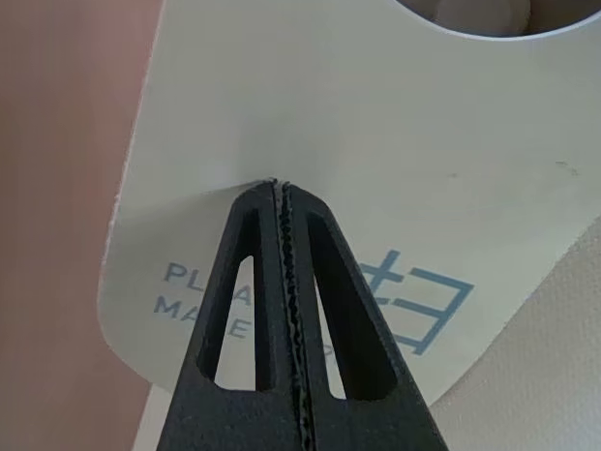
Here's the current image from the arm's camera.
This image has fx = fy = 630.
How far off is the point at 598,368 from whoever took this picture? 158 mm.
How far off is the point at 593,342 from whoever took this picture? 157 mm.
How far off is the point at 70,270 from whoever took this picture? 464 mm.
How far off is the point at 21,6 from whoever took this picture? 405 mm.
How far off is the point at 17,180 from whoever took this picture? 474 mm.
